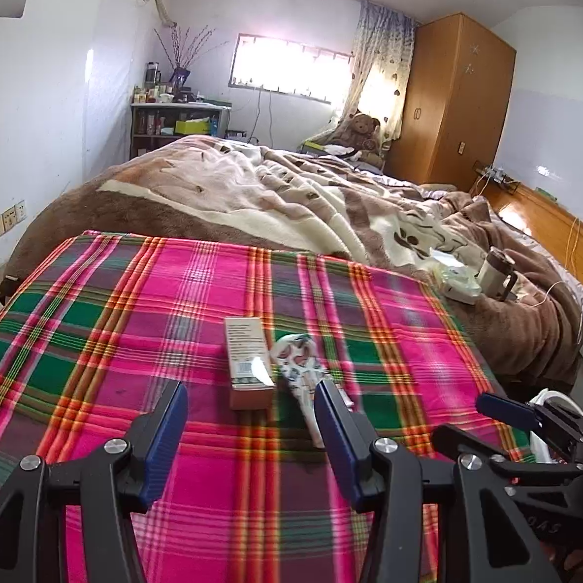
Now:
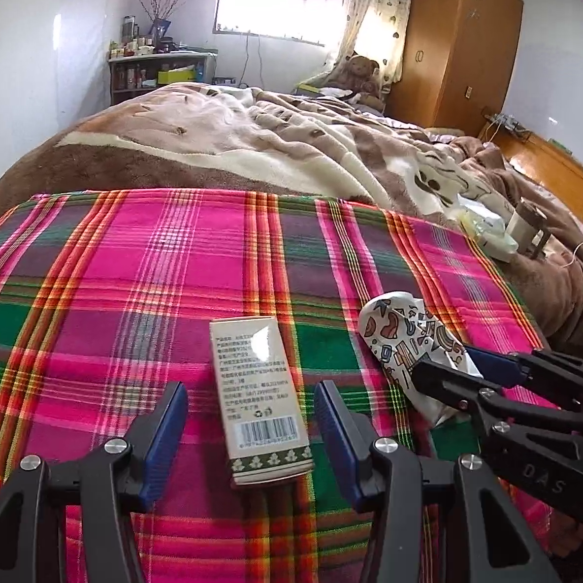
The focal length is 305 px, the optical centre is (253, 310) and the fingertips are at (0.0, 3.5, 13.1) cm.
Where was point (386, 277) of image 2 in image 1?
[341, 308]
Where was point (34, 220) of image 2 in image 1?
[95, 251]
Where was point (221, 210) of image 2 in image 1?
[231, 258]
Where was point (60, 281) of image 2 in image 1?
[124, 294]
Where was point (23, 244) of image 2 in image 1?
[90, 267]
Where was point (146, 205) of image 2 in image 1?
[180, 251]
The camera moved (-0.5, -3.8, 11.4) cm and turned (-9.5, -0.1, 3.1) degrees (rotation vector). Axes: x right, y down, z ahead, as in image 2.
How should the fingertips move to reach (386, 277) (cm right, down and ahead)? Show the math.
Match in image 1: (341, 308)
Lens distortion: too large to triangulate
Depth ≈ 22.3 cm
Right of the camera ≈ 10.5 cm
Down from the camera ≈ -2.6 cm
From the fingertips = (right, down, depth) − fingertips = (10.5, -2.6, 22.3) − (0.0, 3.5, 13.1) = (10.5, -6.1, 9.2) cm
Between the fingers? no
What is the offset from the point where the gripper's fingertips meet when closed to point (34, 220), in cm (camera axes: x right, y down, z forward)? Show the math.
Match in image 1: (95, 251)
Lens distortion: too large to triangulate
Depth ≈ 21.9 cm
Right of the camera ≈ -20.3 cm
Down from the camera ≈ -8.4 cm
From the fingertips = (right, down, depth) − fingertips = (-20.3, -8.4, 21.9) − (0.0, 3.5, 13.1) = (-20.3, -11.9, 8.8) cm
Between the fingers? no
